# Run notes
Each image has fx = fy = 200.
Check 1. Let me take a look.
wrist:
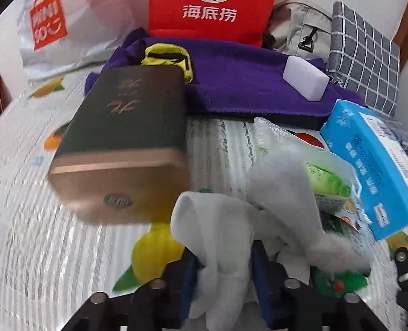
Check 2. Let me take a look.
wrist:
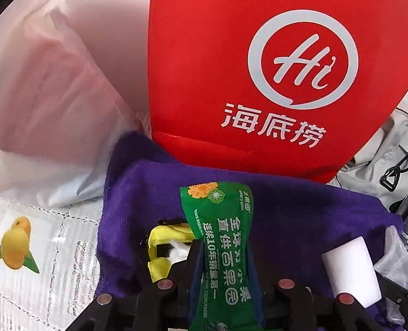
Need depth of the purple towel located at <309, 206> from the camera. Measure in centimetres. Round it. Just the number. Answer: 21
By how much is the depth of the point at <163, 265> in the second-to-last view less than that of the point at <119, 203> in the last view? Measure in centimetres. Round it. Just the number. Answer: 5
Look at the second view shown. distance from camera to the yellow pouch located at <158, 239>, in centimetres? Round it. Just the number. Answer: 15
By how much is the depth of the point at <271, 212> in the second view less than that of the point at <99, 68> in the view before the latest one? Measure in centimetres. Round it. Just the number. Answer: 9
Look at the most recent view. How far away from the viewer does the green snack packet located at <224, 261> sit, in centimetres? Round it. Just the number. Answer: 10
